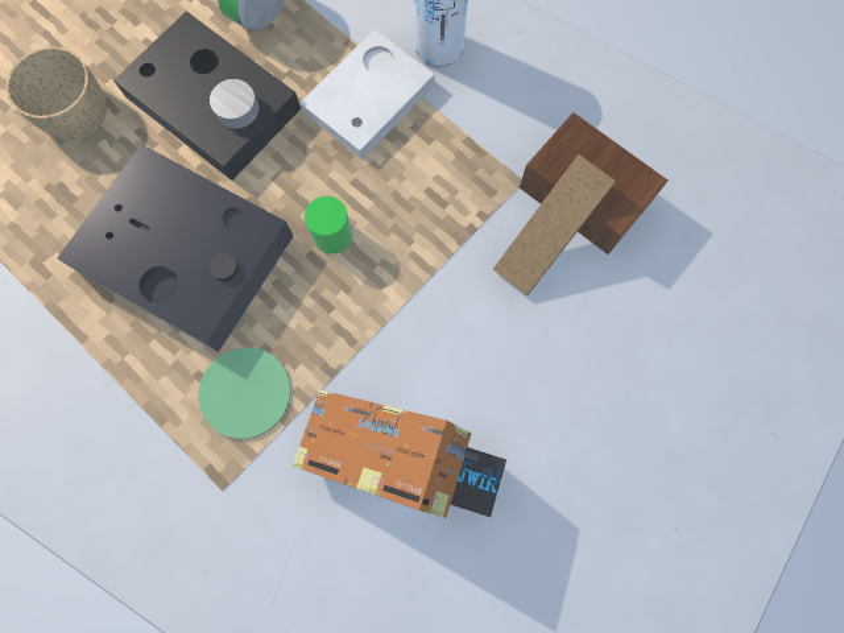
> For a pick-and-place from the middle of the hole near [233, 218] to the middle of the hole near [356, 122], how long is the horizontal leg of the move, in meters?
0.160
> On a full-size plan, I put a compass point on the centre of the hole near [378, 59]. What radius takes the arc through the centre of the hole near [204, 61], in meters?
0.179
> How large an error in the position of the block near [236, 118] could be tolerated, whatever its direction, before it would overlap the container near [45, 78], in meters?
0.016
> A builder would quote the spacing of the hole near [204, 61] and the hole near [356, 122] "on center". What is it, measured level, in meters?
0.171
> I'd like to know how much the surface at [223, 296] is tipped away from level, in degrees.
0
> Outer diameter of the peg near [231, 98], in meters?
0.044
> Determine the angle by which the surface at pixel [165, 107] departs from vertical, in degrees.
90
